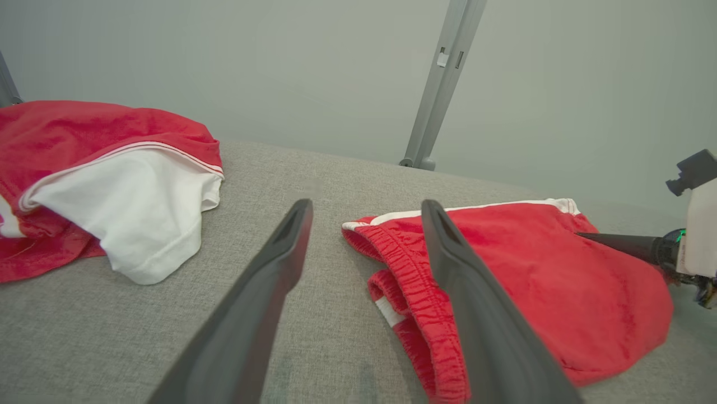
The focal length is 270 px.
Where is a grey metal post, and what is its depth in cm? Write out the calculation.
Position in the image: (443, 84)
Edge pixels: (427, 77), (455, 86)
Apparent size = √((455 - 427)² + (86 - 77)²) = 29 px
Physical size ≈ 6.9 cm
Depth = focal length × physical size / apparent size = 270 × 6.9 / 29 = 64.2 cm
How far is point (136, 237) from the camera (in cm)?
16.9
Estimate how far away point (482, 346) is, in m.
0.06
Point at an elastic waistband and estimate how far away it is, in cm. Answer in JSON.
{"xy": [403, 264], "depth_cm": 17.6}
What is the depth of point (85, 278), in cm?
17.6
